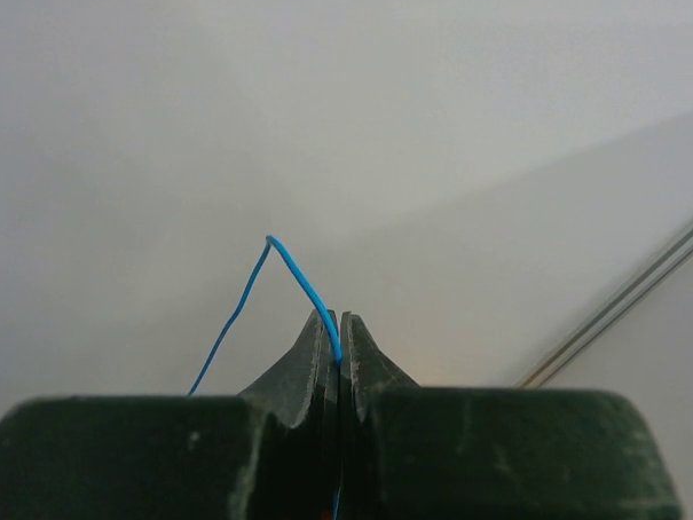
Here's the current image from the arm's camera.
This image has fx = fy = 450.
How far off is pixel (x=269, y=113) from whoever took this picture?
(a) 41 cm
(b) 70 cm
Answer: a
Which of these is closer to the viewer: pixel (x=680, y=96) or pixel (x=175, y=26)?
(a) pixel (x=680, y=96)
(b) pixel (x=175, y=26)
Answer: b
How far is pixel (x=470, y=79) from where the picture was taken?
(a) 30 cm
(b) 44 cm
Answer: b
Checking: how far is pixel (x=316, y=404) from my camera right now?
(a) 14 cm
(b) 8 cm
Answer: b
What is the depth value of pixel (x=167, y=179)?
(a) 13 cm
(b) 42 cm
(c) 7 cm
(d) 23 cm
Answer: b
